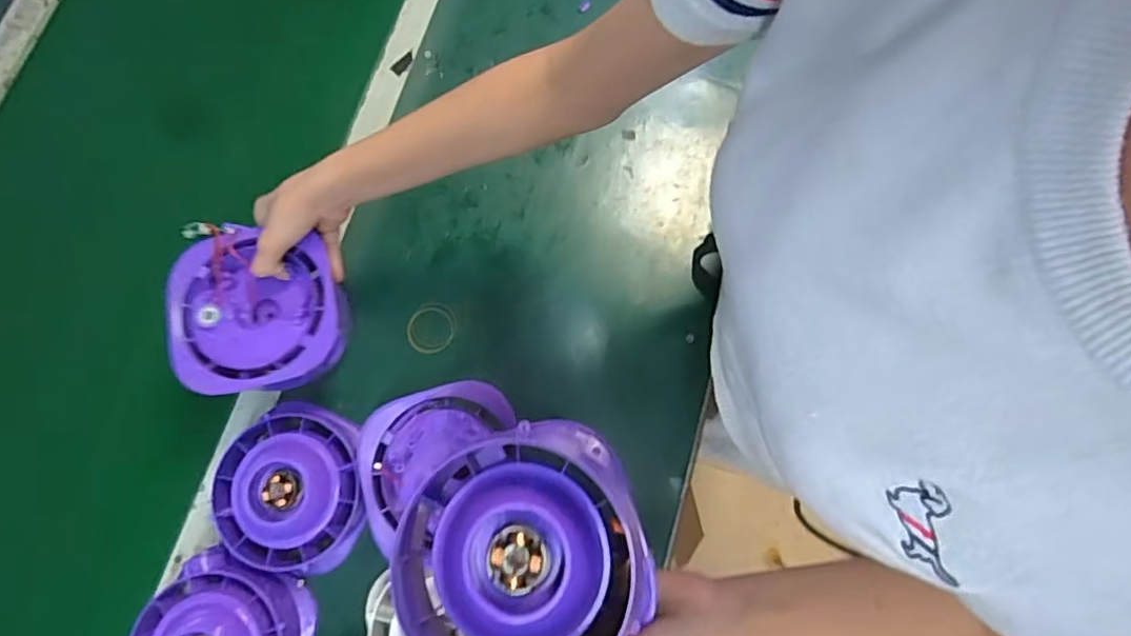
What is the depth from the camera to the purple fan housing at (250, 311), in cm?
55.3
